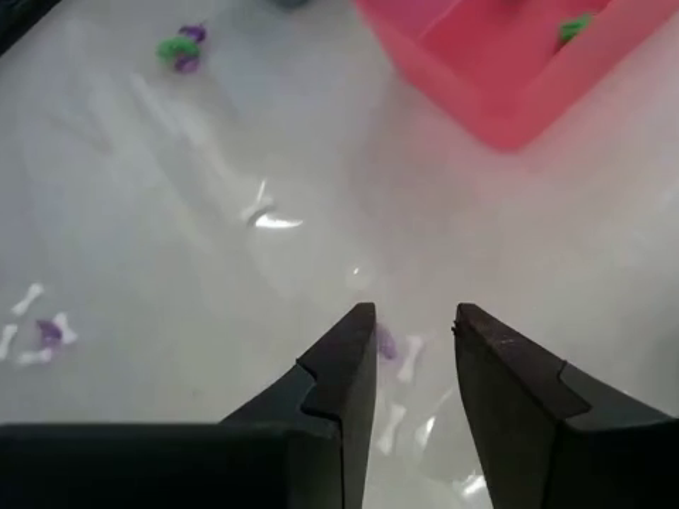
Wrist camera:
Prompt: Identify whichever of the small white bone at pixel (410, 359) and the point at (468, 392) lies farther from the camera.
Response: The small white bone at pixel (410, 359) is further.

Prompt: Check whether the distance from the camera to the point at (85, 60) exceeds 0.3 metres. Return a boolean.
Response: True

